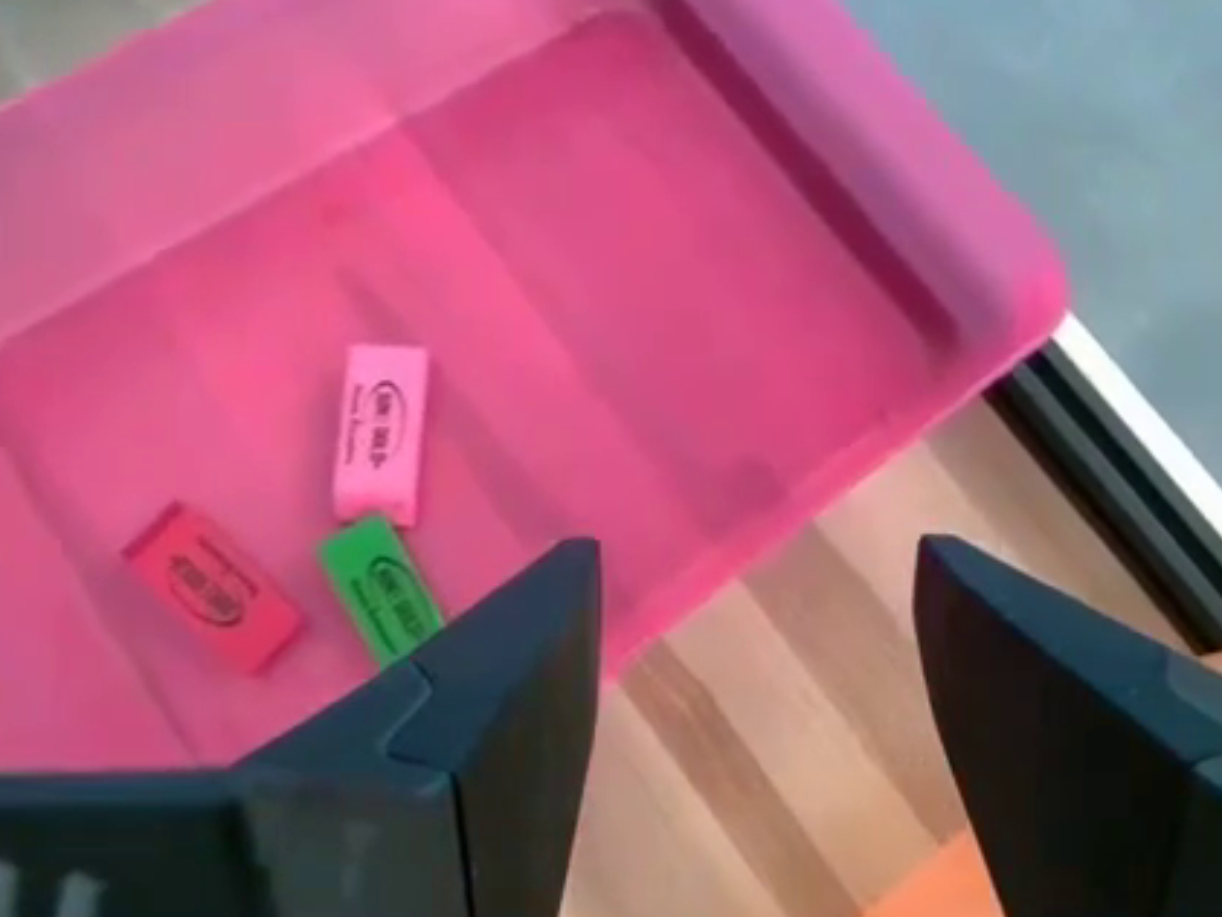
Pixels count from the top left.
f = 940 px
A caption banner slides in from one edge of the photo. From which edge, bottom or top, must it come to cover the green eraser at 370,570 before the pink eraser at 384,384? bottom
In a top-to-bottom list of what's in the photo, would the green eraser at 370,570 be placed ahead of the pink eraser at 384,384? no
